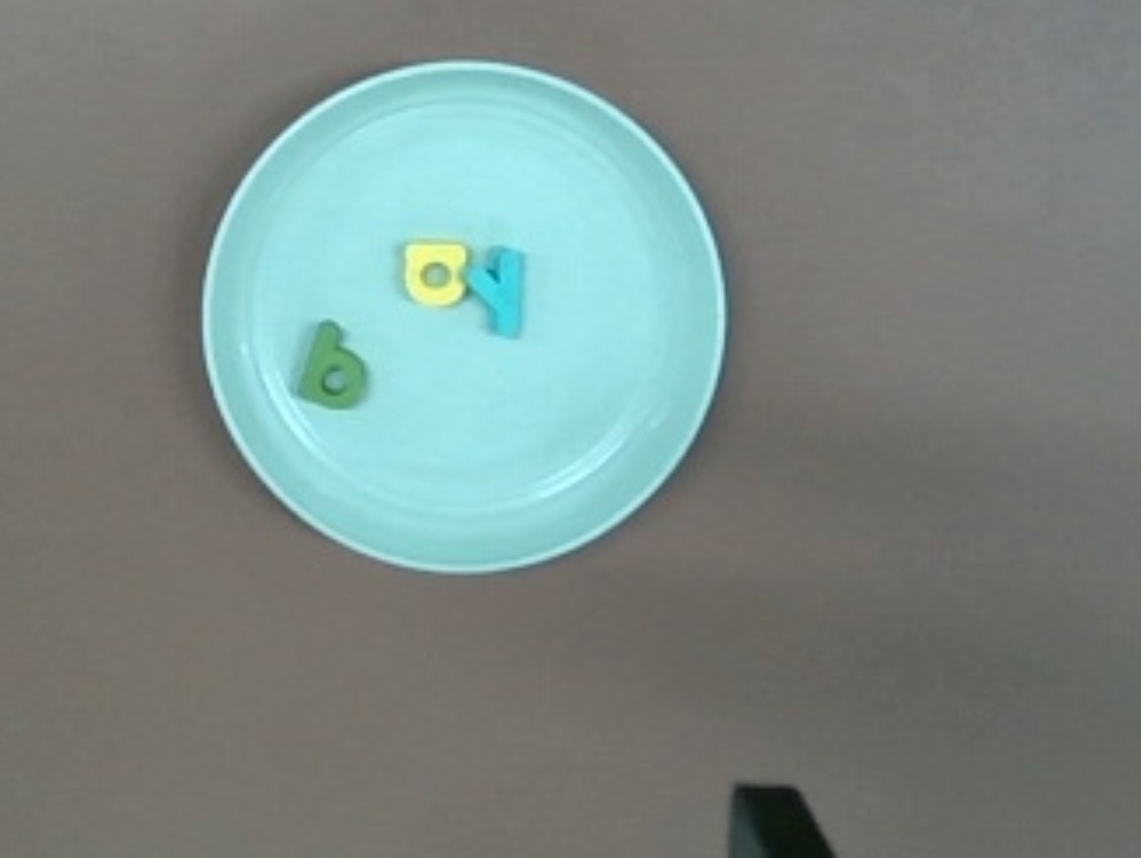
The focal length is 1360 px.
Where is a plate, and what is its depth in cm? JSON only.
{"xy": [449, 404], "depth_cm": 54.1}
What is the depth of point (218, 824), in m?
0.585
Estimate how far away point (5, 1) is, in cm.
51.6
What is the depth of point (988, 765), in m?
0.572
